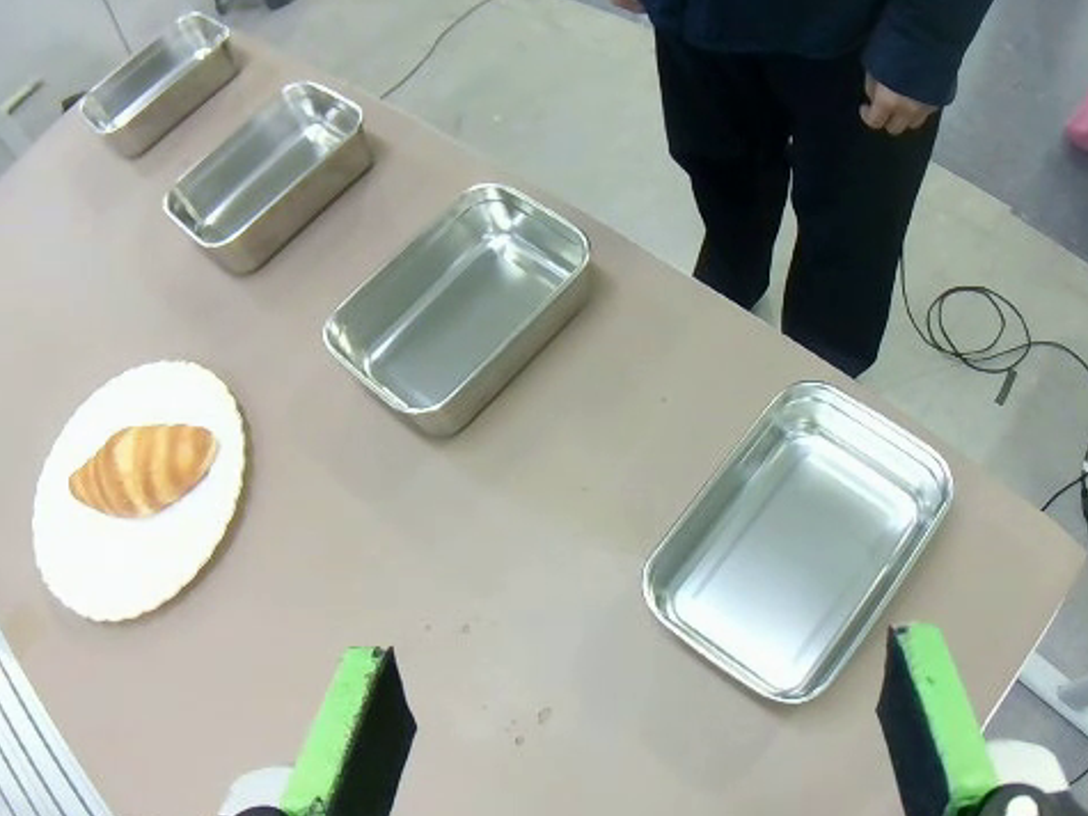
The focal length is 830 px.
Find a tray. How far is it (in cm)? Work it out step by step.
Position in the image: (802, 537)
Opposite edges: (712, 477), (886, 603)
Size in the image = sqrt((886 - 712)^2 + (603 - 477)^2) = 215 px
Real size: about 13.7 cm
Depth = focal length * real size / size in the image = 830 * 13.7 / 215 = 52.9 cm
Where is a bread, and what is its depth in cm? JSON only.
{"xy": [143, 468], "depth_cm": 56.3}
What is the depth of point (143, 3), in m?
2.165
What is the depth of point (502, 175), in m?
0.675
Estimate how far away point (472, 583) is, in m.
0.540
